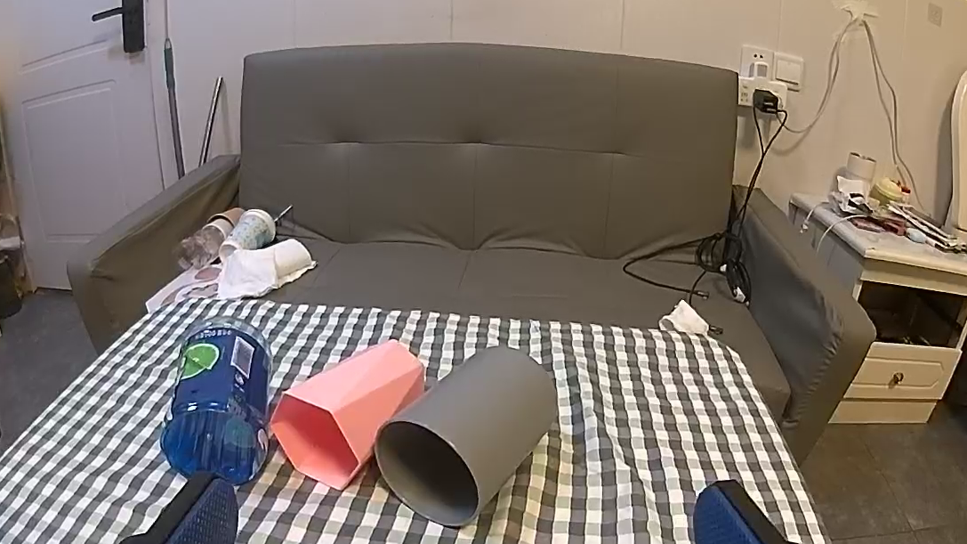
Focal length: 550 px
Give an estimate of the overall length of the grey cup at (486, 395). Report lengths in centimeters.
Approx. 11.5 centimeters.
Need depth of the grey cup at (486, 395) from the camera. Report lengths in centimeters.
Approx. 30.0 centimeters.
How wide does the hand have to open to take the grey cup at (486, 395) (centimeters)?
Approx. 6.4 centimeters.
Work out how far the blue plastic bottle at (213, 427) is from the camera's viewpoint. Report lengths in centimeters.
Approx. 28.9 centimeters.
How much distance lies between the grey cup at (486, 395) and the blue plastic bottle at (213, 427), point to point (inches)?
Approx. 6.2 inches.
